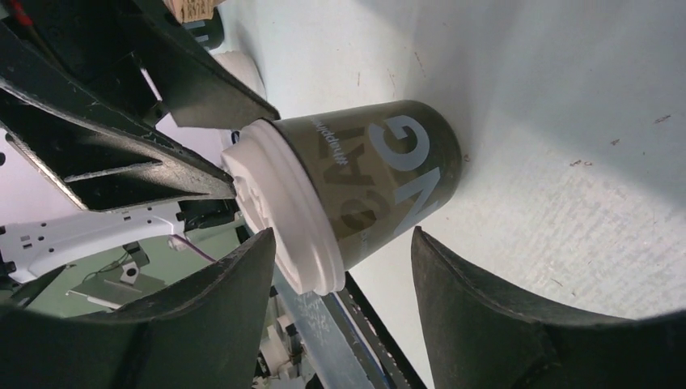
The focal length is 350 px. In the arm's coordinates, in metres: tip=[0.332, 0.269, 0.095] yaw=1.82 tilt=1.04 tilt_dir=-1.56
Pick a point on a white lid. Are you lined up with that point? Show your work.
White lid: at (277, 198)
Where the gripper would land if lowered straight down: (386, 215)
Offset right in the picture ~ -0.011 m
Offset up in the picture ~ 0.021 m
Picture right, in the arm's axes = (cos(yaw), sin(yaw)) = (cos(1.82), sin(1.82)) = (-0.247, 0.969)
Picture up, in the arm's axes = (-sin(yaw), cos(yaw)) = (-0.969, -0.247)
Move = offset right * picture right + offset up * picture up = -0.011 * (-0.247, 0.969) + 0.021 * (-0.969, -0.247) = (-0.018, -0.016) m
Target = tip + move = (0.332, 0.269) + (-0.018, -0.016) = (0.314, 0.253) m
Length of the move = sqrt((-0.018)**2 + (-0.016)**2) = 0.024 m
Lined up (within 0.02 m)? 0.024 >= 0.02, so no
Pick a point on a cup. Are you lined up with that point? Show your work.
Cup: at (346, 173)
Where the gripper would land if lowered straight down: (386, 215)
Offset right in the picture ~ -0.008 m
Offset up in the picture ~ 0.024 m
Picture right, in the arm's axes = (cos(yaw), sin(yaw)) = (cos(1.82), sin(1.82)) = (-0.247, 0.969)
Picture up, in the arm's axes = (-sin(yaw), cos(yaw)) = (-0.969, -0.247)
Move = offset right * picture right + offset up * picture up = -0.008 * (-0.247, 0.969) + 0.024 * (-0.969, -0.247) = (-0.021, -0.014) m
Target = tip + move = (0.332, 0.269) + (-0.021, -0.014) = (0.311, 0.255) m
Length of the move = sqrt((-0.021)**2 + (-0.014)**2) = 0.025 m
Lined up (within 0.02 m)? 0.025 >= 0.02, so no
